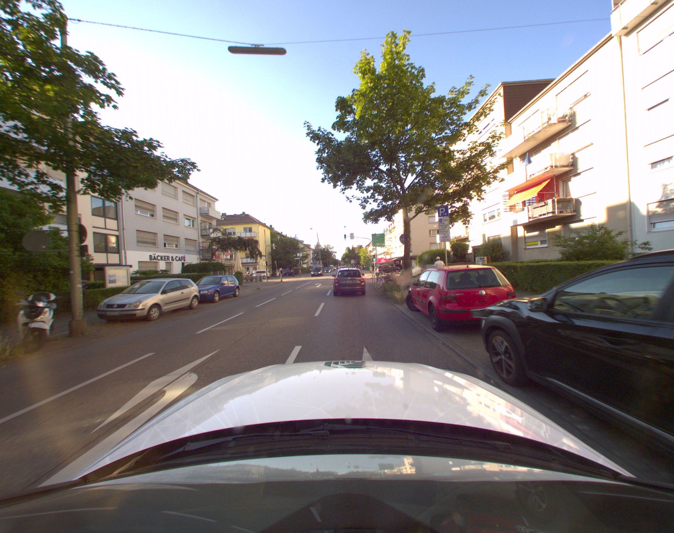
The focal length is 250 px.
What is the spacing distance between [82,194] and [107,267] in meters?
7.33

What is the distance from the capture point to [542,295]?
2.66 m

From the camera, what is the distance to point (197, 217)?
107 feet

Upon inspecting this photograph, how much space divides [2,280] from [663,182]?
26.3 metres

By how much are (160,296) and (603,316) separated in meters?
11.7

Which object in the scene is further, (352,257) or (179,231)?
(352,257)

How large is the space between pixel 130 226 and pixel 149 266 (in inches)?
163

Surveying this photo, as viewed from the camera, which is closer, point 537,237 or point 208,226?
point 537,237

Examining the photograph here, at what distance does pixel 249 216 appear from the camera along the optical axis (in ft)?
193

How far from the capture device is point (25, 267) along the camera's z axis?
8483 mm

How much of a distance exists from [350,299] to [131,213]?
22.6m

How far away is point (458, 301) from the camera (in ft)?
16.9

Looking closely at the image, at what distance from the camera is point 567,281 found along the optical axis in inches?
95.2

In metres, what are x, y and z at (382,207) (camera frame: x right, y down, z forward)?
(1.99, -2.82, 12.46)

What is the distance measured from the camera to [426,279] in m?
6.53

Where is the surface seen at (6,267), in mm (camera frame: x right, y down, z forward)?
(-13256, 91, 9964)

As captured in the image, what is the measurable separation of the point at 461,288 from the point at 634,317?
3.41m

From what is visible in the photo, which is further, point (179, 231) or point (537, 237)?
point (179, 231)

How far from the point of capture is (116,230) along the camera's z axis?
2083 centimetres

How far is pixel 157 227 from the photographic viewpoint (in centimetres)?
2537

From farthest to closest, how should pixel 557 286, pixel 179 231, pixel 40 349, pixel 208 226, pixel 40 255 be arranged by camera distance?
pixel 208 226 → pixel 179 231 → pixel 40 255 → pixel 40 349 → pixel 557 286

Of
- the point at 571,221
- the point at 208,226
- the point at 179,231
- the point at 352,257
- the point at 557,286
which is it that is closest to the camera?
the point at 557,286

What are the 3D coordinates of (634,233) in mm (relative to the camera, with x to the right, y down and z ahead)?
(14443, -1550, 12424)
